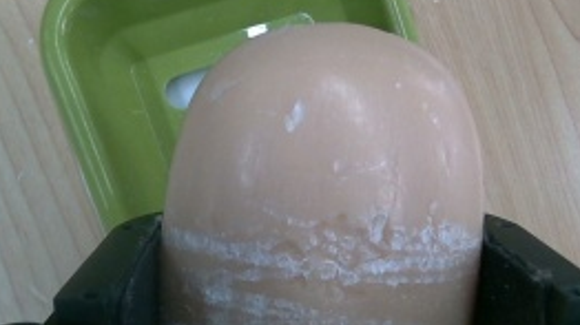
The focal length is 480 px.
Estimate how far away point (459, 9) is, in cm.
16.4
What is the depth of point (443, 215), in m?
0.08
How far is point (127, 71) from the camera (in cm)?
13.9
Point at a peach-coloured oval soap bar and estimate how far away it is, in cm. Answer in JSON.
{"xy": [322, 222], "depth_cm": 7.4}
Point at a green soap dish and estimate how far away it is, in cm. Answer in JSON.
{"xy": [142, 25], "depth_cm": 13.8}
